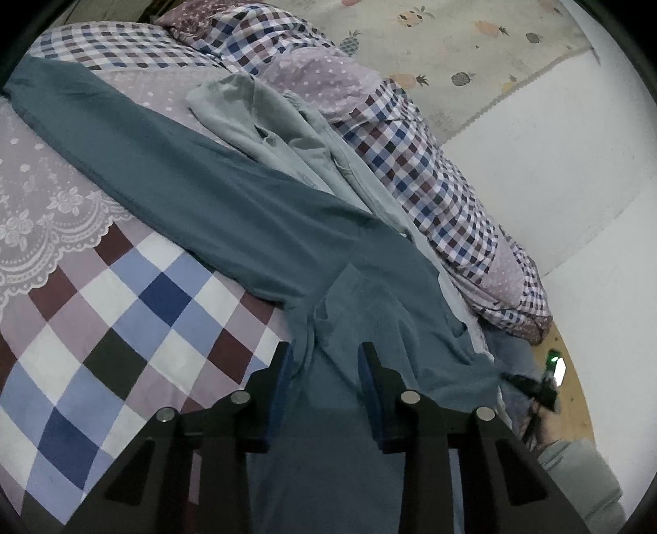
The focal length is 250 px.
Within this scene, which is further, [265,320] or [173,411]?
[265,320]

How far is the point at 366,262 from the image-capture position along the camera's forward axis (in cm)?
29.7

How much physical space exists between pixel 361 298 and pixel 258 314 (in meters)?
0.130

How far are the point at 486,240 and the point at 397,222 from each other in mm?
490

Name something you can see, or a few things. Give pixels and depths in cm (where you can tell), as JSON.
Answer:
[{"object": "white wall", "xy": [554, 164]}, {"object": "dark teal garment", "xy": [230, 197], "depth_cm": 19.1}, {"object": "pale grey-green garment", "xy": [279, 123], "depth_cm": 29.0}, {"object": "checked bed cover", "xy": [123, 328], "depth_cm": 8.9}]

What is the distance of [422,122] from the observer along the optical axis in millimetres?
641

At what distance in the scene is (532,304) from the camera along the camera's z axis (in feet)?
2.527

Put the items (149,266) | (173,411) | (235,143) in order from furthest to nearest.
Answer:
(235,143)
(149,266)
(173,411)

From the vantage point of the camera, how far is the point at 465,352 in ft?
1.432

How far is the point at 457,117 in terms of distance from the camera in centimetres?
79.6

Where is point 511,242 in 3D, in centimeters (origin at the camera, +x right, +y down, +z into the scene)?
(83.8, -18.7, 89.3)

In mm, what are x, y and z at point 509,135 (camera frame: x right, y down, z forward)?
(853, -683, 770)

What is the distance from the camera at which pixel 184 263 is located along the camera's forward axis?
0.454 ft

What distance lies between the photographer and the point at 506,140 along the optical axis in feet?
2.590

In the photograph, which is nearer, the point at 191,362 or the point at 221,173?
the point at 191,362

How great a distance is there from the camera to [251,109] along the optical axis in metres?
0.264

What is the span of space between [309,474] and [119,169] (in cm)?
24.0

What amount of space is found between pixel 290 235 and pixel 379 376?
16.0cm
